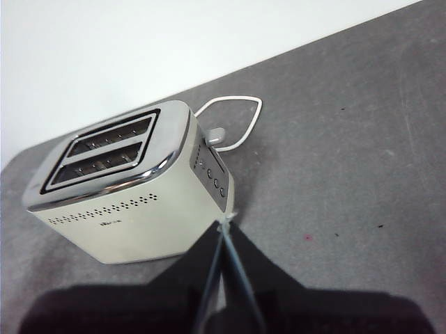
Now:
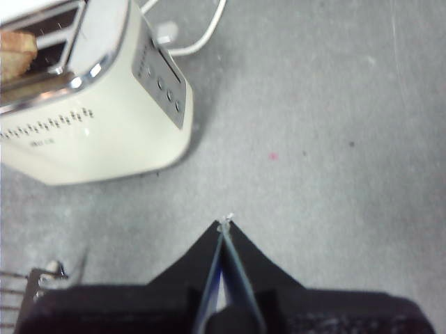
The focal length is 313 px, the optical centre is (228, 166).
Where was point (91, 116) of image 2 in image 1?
[155, 199]
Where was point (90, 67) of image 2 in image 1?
[159, 162]
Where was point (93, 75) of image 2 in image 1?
[160, 167]
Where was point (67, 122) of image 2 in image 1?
[135, 204]
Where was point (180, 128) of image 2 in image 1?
[224, 211]
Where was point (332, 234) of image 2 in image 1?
hidden
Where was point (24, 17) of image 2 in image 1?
[108, 126]
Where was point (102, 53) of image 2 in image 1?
[170, 151]
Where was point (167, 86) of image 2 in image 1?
[214, 176]
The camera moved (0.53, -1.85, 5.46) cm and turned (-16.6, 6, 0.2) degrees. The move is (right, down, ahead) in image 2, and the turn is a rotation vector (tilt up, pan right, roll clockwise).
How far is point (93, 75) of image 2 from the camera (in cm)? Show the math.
Same point in image 1: (160, 167)
Lens distortion: small
Without the rotation = (160, 167) rotated by (16.6, -6, -0.2) degrees = (121, 73)
Disparity in x = 121 - 93 = 28 px
Pixels from centre = 121 - 228 = -107 px
Depth = (focal length * move right - pixels from centre * move ahead) / disparity = (313 * 0.53 - (-107) * 5.46) / 28 = (165.89 - (-584.22)) / 28 = 750.11 / 28 = 26.8 cm
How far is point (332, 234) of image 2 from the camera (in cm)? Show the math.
Same point in image 1: hidden, so can't triangulate
Depth ≈ 32.4 cm
